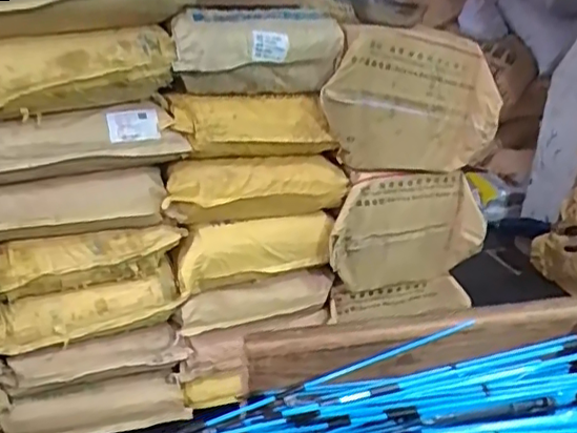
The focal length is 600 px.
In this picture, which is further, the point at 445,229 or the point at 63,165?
the point at 445,229

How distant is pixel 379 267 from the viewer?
5.024 feet

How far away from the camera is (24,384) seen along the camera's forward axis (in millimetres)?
1330

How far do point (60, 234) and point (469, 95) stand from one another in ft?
3.133

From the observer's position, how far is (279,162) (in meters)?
1.379

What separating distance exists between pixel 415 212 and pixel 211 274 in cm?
52.3

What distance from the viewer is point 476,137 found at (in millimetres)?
1382

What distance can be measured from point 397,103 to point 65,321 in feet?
2.865

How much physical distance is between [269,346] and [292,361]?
1.8cm

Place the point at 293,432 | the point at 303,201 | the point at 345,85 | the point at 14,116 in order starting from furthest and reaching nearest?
1. the point at 303,201
2. the point at 345,85
3. the point at 14,116
4. the point at 293,432

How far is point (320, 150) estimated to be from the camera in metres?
1.389

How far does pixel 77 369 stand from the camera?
1.349 m

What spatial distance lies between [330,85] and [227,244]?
16.93 inches

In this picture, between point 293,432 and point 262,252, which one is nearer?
point 293,432

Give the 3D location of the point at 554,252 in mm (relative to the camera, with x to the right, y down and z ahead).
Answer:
(918, 125, 2071)

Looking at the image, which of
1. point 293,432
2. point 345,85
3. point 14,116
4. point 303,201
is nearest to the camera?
point 293,432

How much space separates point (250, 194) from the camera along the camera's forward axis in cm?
136.3

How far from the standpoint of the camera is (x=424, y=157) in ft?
4.700

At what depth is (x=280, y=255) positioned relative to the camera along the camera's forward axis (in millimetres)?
1436

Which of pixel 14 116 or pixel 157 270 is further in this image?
pixel 157 270

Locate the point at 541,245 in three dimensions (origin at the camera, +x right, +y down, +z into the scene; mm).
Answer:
(908, 104, 2149)

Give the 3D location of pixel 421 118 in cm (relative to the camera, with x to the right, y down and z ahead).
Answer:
(30.9, -22.8, 138.9)

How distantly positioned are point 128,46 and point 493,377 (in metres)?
1.038
